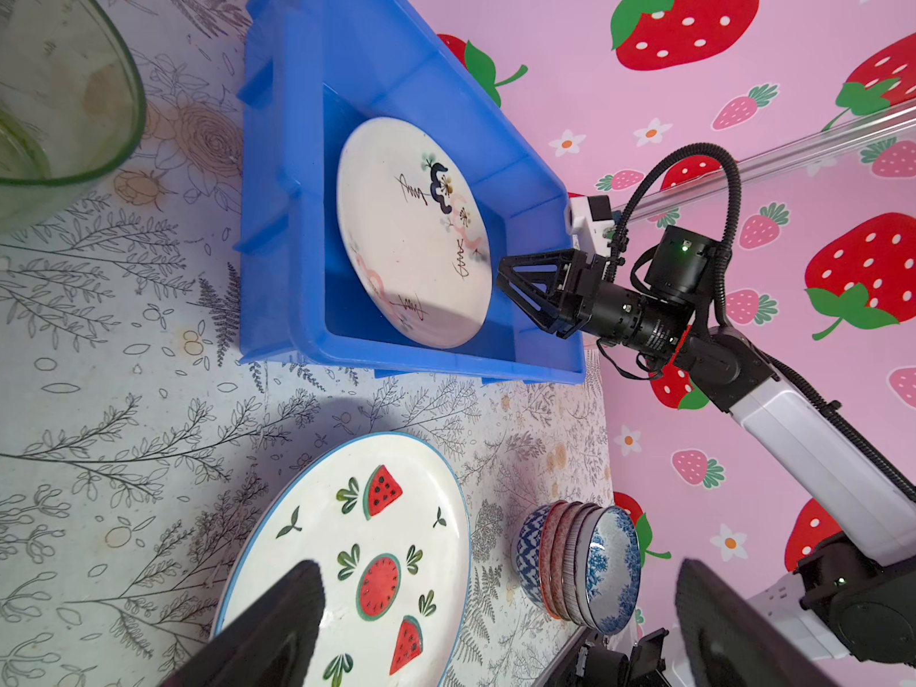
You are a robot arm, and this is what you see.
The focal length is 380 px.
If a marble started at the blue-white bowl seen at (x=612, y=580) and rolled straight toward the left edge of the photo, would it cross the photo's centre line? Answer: Yes.
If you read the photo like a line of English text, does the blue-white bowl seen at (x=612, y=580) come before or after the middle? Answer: After.
